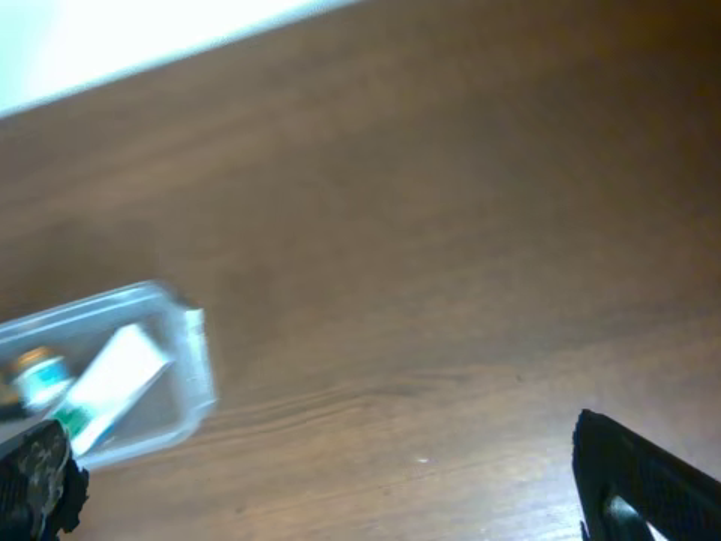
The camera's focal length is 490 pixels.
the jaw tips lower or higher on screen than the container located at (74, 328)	lower
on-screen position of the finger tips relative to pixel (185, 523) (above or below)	above
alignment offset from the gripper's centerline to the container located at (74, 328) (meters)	left by 0.23, down by 0.18
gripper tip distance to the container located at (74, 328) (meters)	0.44
